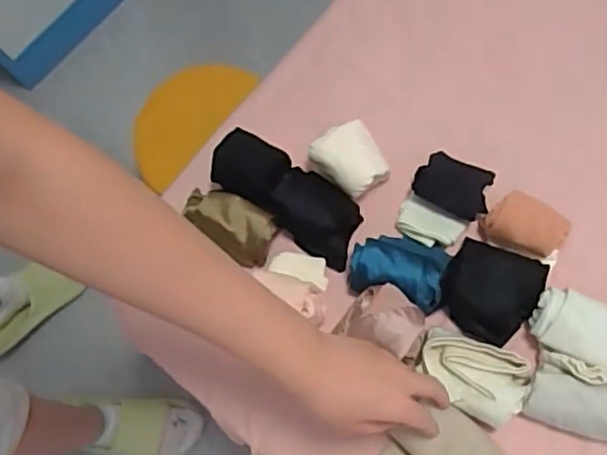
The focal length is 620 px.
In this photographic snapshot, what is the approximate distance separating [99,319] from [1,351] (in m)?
0.17

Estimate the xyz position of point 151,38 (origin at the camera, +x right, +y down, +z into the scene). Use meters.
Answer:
(-0.342, -0.437, 1.565)

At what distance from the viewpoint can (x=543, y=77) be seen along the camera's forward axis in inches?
26.19

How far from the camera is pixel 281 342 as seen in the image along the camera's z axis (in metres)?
0.40

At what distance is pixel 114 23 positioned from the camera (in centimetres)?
153.1

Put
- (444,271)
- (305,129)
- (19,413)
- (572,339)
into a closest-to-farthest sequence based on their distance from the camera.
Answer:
1. (572,339)
2. (444,271)
3. (305,129)
4. (19,413)

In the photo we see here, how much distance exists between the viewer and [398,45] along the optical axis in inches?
27.28

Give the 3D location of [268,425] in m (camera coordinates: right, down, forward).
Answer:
(-0.030, 0.187, 0.577)

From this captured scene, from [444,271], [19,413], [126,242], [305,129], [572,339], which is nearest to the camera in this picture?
[126,242]

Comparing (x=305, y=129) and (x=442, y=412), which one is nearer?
(x=442, y=412)

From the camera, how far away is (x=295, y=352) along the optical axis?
399mm

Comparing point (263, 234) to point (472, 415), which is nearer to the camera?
point (472, 415)

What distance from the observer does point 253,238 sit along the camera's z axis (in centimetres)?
60.5

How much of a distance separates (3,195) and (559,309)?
428 mm

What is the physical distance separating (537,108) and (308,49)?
0.26 metres

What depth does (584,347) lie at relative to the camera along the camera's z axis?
51.3cm

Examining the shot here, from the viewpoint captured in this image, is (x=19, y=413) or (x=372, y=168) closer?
(x=372, y=168)

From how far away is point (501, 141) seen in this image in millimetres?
675

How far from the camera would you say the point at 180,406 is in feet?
3.76

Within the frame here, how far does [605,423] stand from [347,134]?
0.35 metres

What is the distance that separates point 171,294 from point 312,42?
0.43 m

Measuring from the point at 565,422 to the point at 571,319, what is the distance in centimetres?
9.1

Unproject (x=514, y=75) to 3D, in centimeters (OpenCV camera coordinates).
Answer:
(23.5, -16.7, 66.9)
